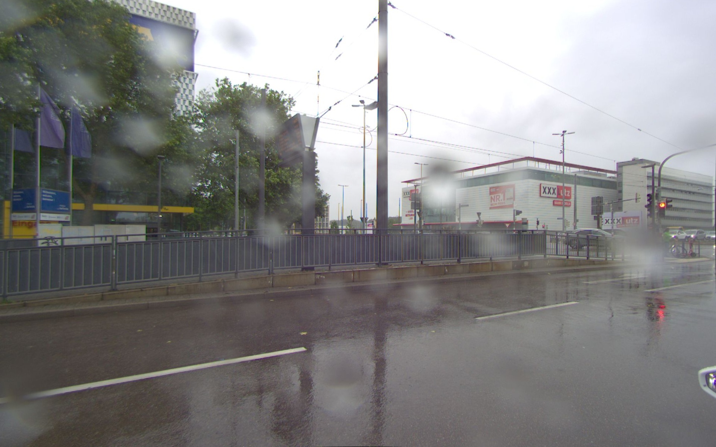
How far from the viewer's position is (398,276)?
951 cm

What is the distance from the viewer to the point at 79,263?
6300 millimetres

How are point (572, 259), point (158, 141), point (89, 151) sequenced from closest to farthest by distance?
point (572, 259) < point (158, 141) < point (89, 151)

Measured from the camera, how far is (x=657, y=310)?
20.5m

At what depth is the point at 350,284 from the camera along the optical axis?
326 inches

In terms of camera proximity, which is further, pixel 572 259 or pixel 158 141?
pixel 158 141

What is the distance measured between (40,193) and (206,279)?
84.6 ft

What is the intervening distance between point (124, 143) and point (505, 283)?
31958mm

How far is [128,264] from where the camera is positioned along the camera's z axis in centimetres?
667

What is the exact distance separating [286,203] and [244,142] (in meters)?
7.15

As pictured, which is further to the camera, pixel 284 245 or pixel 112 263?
pixel 284 245

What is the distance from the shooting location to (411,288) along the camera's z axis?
9.65m

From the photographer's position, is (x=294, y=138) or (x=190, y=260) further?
(x=294, y=138)

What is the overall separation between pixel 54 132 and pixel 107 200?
25.2 meters

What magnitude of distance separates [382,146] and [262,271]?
4.57 metres

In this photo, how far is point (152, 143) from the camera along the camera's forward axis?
29896 mm

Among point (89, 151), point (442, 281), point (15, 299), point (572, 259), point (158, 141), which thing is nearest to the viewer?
point (15, 299)

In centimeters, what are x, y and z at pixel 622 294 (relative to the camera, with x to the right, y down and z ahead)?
(570, 142, 799)

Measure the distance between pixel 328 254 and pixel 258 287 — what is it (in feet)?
5.92

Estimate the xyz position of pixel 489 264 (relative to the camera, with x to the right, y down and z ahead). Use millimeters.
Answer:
(4015, 1147, 11496)

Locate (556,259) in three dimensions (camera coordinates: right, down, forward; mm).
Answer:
(7100, 1145, 13327)

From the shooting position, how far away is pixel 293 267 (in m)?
8.57

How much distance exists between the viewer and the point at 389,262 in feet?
32.2
